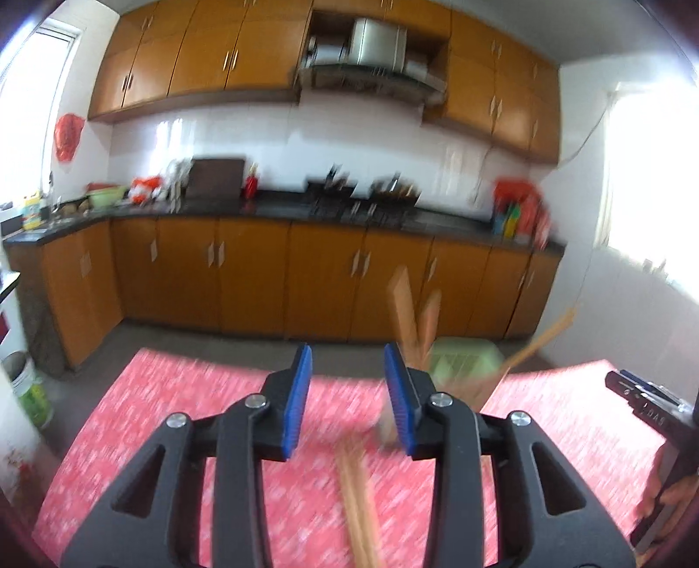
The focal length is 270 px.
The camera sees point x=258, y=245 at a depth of 1.30 m.
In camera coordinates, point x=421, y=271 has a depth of 1.47 m.
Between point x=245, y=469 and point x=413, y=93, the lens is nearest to point x=245, y=469.
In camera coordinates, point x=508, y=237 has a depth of 1.75 m.
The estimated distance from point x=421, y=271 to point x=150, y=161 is 2.13 m.
